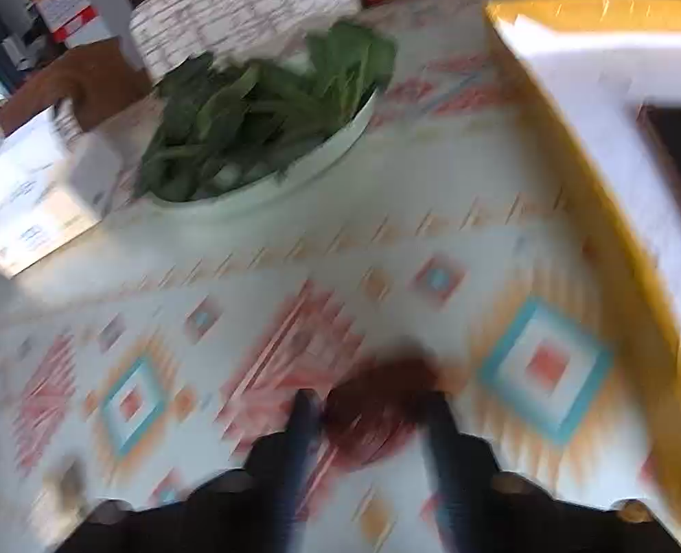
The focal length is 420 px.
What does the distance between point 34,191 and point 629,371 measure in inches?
16.10

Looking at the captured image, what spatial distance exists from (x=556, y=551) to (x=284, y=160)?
190 millimetres

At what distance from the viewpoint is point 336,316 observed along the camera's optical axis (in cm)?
17.3

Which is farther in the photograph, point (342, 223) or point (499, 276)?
point (342, 223)

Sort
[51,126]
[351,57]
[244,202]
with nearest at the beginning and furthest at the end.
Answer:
[351,57], [244,202], [51,126]

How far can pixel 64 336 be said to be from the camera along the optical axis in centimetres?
23.9

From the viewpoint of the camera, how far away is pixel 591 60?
22.3cm

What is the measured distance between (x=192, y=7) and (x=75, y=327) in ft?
2.113

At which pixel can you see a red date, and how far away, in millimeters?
(381, 403), 126 millimeters

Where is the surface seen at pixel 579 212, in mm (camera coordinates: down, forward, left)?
(-27, 153, -98)

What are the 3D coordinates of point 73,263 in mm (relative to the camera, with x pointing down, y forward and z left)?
(-12, 292, 216)

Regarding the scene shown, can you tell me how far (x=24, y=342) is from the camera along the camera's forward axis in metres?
0.259

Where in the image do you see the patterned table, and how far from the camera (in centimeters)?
[441,231], 18.1 centimeters

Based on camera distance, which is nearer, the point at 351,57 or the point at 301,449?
the point at 301,449

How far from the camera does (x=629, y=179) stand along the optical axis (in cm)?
15.6

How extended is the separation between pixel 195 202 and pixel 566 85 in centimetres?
23.3

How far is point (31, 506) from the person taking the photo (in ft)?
0.540

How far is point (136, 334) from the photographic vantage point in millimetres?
211

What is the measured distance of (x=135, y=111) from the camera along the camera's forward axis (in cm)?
48.7
